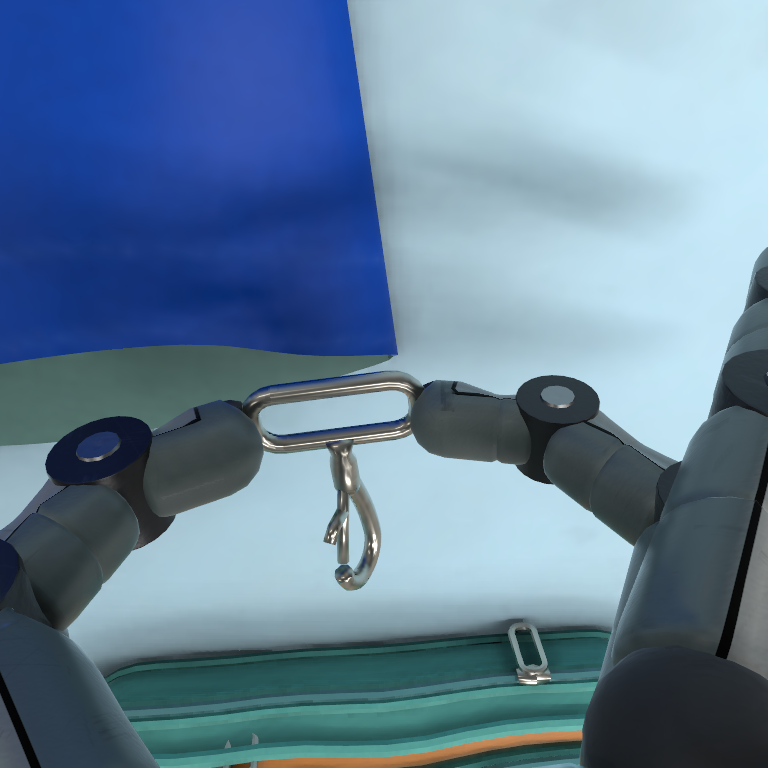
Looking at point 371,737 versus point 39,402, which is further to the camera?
point 371,737

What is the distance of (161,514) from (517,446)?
6.0 cm

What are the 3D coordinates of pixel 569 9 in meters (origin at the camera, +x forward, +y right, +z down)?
(0.122, 0.037, -0.075)

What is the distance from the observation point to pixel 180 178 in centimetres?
11.5

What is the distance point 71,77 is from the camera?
0.10 metres

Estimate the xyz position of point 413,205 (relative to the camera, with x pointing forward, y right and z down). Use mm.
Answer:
(143, 7, -42)

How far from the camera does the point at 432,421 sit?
104 millimetres

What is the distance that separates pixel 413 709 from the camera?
0.22 metres

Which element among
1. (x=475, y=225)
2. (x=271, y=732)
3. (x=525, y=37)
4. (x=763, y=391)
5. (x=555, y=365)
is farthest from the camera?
(x=271, y=732)

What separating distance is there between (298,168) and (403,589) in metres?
0.16

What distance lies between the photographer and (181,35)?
0.10 metres

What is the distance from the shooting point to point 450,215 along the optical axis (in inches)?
5.71

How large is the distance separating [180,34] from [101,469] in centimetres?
7.4

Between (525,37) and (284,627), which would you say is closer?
(525,37)

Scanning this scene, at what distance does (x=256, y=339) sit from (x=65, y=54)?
0.202 feet

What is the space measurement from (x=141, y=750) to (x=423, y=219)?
117mm

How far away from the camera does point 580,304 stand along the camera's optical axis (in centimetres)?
16.3

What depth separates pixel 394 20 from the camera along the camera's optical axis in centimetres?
12.0

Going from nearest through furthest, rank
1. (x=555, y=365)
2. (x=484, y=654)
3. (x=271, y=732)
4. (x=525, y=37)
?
(x=525, y=37), (x=555, y=365), (x=271, y=732), (x=484, y=654)

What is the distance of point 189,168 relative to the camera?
0.11m

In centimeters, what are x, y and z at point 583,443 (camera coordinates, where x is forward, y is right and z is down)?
(9.3, 3.0, 0.9)

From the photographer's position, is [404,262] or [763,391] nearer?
[763,391]

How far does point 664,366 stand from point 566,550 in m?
0.08
